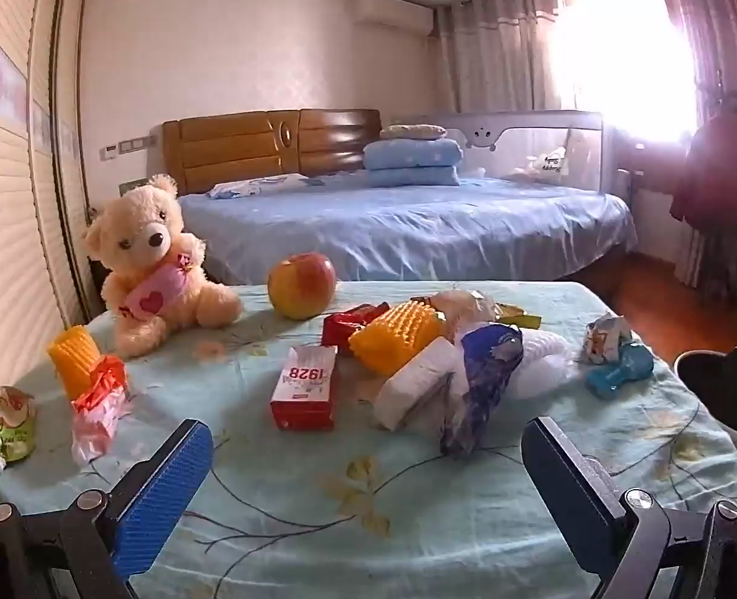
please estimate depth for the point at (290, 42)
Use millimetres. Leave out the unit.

2412

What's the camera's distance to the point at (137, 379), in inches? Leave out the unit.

14.3

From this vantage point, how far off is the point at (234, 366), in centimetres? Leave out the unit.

39.0

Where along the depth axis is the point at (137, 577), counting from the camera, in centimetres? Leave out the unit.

13.9

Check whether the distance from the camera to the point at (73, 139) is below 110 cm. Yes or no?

No.

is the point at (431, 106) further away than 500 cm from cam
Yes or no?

No.

